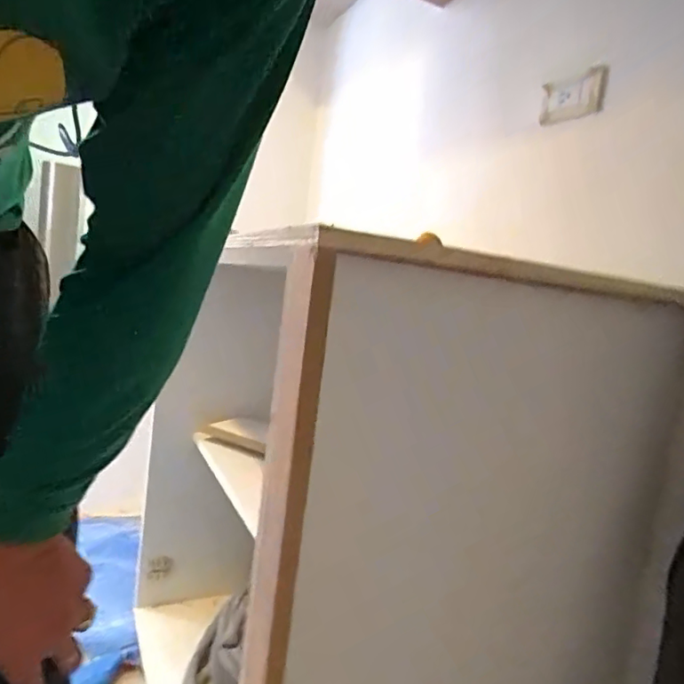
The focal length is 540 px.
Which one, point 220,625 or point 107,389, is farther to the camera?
point 220,625

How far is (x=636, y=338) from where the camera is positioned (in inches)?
26.89

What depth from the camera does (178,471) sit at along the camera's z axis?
1.177 metres

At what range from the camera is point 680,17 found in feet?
2.413

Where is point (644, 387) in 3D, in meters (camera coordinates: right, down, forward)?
(0.392, 0.059, 0.699)

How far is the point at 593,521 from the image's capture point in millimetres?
728

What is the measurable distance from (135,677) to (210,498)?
1.211 ft

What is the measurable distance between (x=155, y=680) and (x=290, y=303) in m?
0.870

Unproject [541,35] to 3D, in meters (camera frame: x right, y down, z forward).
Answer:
(0.342, -0.527, 0.925)

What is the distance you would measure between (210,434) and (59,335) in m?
0.721

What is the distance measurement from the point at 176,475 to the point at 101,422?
82.9 centimetres

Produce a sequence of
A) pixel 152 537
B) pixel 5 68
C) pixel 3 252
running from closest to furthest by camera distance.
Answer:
pixel 5 68 < pixel 3 252 < pixel 152 537

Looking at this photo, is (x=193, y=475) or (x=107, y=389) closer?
(x=107, y=389)

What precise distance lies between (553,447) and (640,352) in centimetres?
17.6

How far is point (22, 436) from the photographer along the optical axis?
40.9 centimetres

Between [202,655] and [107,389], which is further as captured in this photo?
[202,655]

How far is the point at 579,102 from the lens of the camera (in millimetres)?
850

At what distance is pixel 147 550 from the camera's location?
112.1 centimetres

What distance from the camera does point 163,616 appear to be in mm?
1103

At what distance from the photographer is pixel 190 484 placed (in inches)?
46.12

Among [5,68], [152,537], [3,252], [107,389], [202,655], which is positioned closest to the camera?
[5,68]

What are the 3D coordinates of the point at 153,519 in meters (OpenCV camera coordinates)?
(-0.400, 0.376, 1.142)

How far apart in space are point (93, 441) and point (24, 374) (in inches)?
6.75
